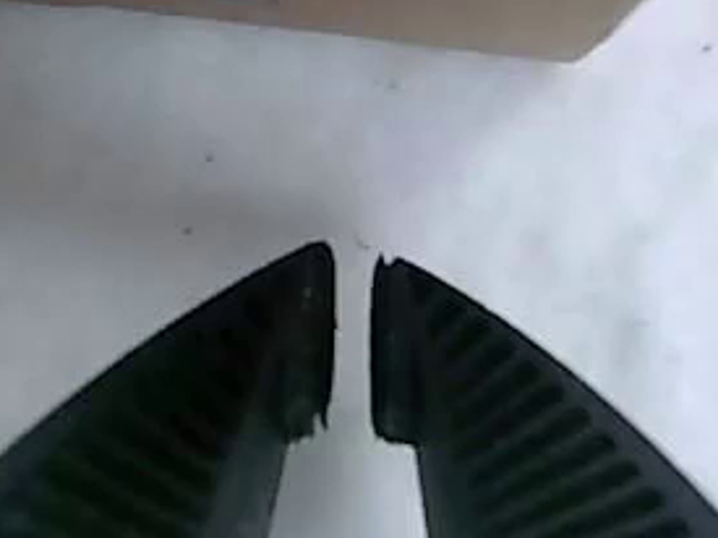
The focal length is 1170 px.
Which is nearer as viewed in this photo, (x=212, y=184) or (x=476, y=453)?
(x=476, y=453)

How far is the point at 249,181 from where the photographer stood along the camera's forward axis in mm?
166

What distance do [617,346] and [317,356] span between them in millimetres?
50

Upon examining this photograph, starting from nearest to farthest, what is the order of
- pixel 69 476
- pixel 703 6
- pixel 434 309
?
pixel 69 476, pixel 434 309, pixel 703 6

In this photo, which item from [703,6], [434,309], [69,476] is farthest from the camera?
[703,6]

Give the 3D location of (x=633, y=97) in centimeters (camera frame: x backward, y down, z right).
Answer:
(-16.5, -2.4, 3.9)

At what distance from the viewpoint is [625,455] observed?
0.105 metres

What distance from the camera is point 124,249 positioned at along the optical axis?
167mm

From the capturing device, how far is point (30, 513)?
96 millimetres

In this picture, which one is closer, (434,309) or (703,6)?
(434,309)

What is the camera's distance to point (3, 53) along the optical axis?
168 mm

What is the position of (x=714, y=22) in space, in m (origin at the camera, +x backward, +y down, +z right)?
(-0.164, -0.035, 0.051)

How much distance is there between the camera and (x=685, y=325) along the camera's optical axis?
164 mm

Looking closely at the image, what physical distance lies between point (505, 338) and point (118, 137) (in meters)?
0.071

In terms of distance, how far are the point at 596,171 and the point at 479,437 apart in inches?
2.56

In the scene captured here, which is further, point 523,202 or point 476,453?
point 523,202

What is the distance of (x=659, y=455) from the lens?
104mm

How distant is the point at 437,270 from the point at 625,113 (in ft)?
0.114

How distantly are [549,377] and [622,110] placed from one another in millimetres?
61

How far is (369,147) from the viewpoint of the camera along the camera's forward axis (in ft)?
0.544

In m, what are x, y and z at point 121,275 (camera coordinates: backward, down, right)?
(-0.167, 0.001, -0.033)

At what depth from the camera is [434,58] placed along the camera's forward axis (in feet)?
0.544
